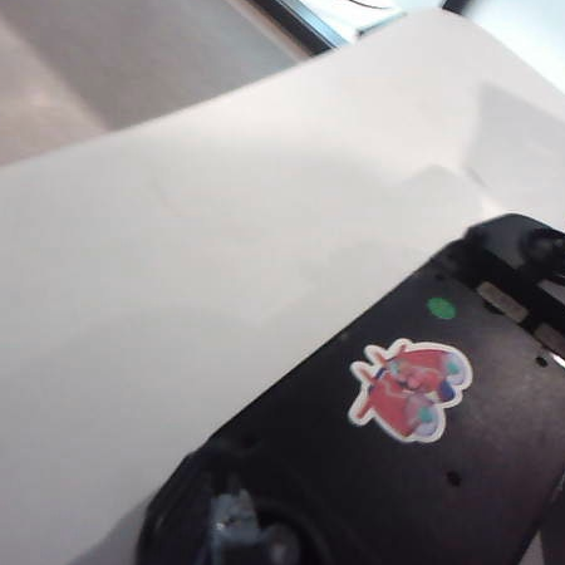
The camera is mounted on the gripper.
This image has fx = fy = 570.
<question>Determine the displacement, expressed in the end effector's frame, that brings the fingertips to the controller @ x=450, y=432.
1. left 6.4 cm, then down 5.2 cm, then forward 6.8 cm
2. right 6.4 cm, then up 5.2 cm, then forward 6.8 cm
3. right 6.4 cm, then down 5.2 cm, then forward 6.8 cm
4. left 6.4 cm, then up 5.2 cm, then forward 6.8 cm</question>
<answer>3</answer>
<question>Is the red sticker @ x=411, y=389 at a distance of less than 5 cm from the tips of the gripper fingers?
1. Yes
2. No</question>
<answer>2</answer>
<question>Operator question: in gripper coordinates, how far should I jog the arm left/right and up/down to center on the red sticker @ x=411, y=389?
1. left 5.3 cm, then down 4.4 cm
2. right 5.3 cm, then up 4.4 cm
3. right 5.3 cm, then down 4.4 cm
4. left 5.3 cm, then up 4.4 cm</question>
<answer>3</answer>
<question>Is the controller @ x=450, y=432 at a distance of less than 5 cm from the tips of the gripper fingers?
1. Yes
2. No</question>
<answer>2</answer>
